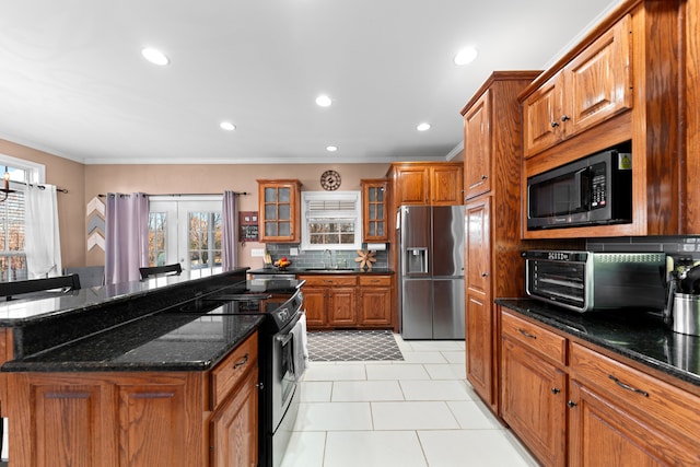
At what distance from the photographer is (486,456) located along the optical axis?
179cm

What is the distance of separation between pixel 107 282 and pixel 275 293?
4.10m

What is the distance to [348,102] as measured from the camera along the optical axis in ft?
9.71

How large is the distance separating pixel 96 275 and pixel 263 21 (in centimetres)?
482

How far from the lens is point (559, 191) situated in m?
1.70

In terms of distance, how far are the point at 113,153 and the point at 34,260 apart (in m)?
1.84

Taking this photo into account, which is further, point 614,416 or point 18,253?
point 18,253

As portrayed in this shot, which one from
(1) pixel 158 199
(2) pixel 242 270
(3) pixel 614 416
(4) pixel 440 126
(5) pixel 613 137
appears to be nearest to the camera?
(3) pixel 614 416

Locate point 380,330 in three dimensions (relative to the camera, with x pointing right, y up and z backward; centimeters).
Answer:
(44, -143, -429)

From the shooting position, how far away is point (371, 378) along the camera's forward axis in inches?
110

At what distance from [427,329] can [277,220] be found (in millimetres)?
2744

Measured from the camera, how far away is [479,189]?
2246mm

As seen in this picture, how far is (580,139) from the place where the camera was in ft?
5.17

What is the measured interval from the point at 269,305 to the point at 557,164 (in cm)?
194

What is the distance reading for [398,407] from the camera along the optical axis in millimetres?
2324

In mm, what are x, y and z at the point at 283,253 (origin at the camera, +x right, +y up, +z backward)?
(-1106, -329, -4895)

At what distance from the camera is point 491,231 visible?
207 centimetres

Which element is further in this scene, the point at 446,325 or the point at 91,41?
the point at 446,325

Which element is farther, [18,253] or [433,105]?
[18,253]

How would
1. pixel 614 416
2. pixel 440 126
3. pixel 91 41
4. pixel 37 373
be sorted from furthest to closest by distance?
pixel 440 126, pixel 91 41, pixel 614 416, pixel 37 373

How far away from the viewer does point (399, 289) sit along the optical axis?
407 cm

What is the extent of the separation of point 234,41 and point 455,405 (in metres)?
3.19

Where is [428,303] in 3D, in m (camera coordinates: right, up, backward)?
(1.03, -0.93, -3.87)
